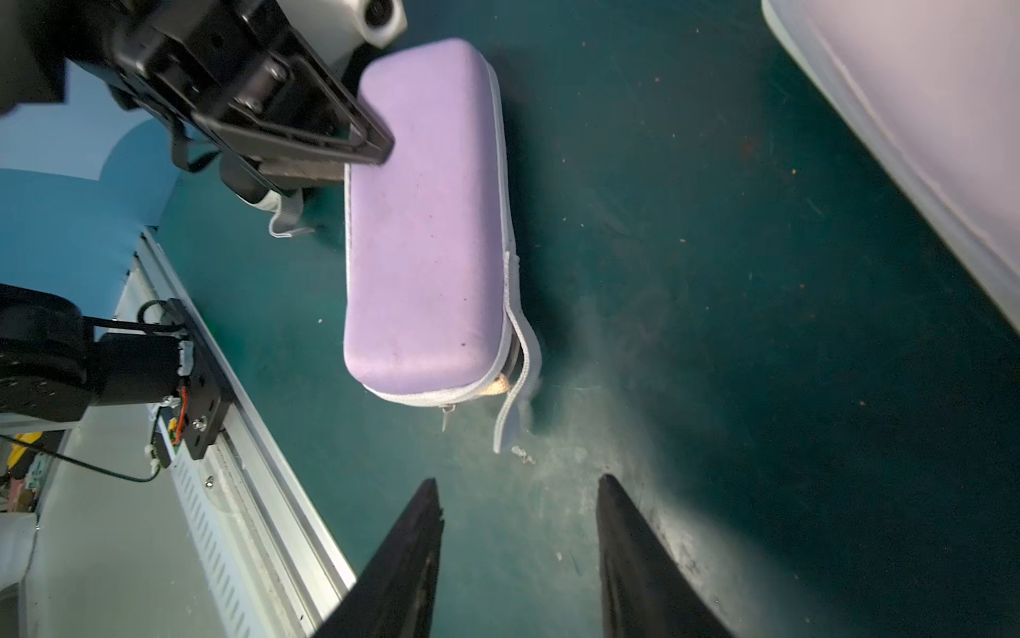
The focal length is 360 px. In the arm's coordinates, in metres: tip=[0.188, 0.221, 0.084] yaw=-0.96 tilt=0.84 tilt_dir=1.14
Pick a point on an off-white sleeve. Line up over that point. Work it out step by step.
Off-white sleeve: at (910, 111)
Spot straight below the gripper: (595, 461)
Gap right in the picture ≈ 0.107 m
Gap up in the picture ≈ 0.101 m
Picture right, in the arm's axes = (cos(yaw), sin(yaw)) = (cos(-0.96), sin(-0.96)) = (0.574, -0.819)
Picture up, in the arm's axes = (-sin(yaw), cos(yaw)) = (0.819, 0.574)
Move = gap right × picture right + gap up × picture up = 0.107 × (0.574, -0.819) + 0.101 × (0.819, 0.574) = (0.144, -0.030) m
Goal = tip + move = (0.188, 0.221) + (0.144, -0.030) = (0.332, 0.191) m
Length of the move = √(0.144² + (-0.030)²) = 0.147 m
Lined up already (within 0.02 m)? 0.147 ≥ 0.02, so no
